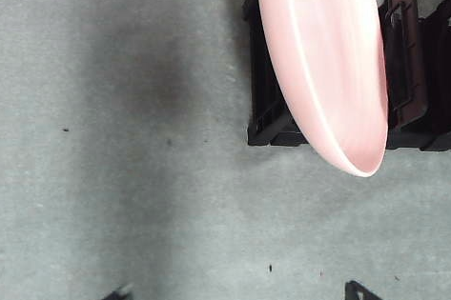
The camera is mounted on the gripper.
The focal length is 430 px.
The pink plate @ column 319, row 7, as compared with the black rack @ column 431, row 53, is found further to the left in the image.
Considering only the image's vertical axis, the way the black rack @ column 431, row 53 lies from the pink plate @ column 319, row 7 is down.
